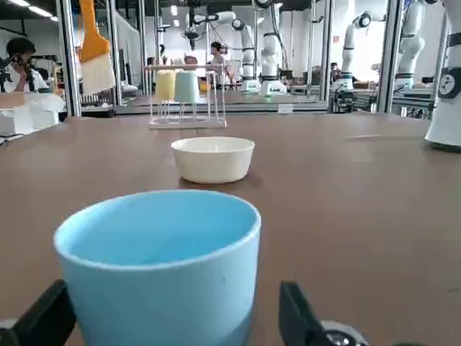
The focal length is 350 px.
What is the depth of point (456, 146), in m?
0.625
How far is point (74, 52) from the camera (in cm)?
125.5
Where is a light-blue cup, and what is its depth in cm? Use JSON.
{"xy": [153, 306], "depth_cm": 10.1}
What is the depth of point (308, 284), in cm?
23.9
